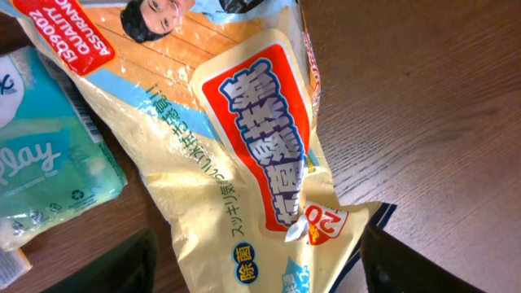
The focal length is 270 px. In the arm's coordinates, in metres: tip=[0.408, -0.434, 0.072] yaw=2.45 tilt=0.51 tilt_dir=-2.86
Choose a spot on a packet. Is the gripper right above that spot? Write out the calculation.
Packet: at (198, 82)
Going straight down, the gripper lands at: (233, 207)
Error right in the picture ≈ -0.020 m
Error up in the picture ≈ 0.062 m
Picture right, in the arm's axes = (cos(yaw), sin(yaw)) = (cos(2.45), sin(2.45)) = (-0.770, 0.638)
Picture up, in the arm's axes = (-sin(yaw), cos(yaw)) = (-0.638, -0.770)
Move = error right × picture right + error up × picture up = -0.020 × (-0.770, 0.638) + 0.062 × (-0.638, -0.770) = (-0.024, -0.060) m
New position = tip + move = (0.408, -0.434) + (-0.024, -0.060) = (0.384, -0.494) m
Distance to move = √((-0.024)² + (-0.060)²) = 0.065 m
Lined up (within 0.02 m)? 0.065 ≥ 0.02, so no
